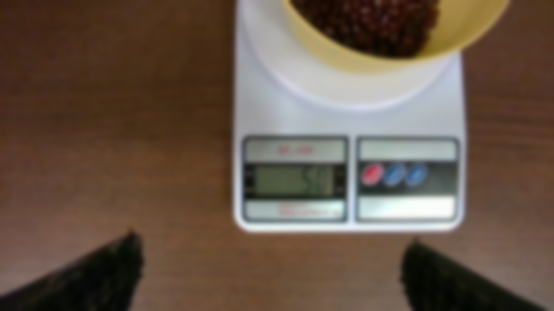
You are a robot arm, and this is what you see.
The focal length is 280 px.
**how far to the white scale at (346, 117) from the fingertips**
about 0.115 m

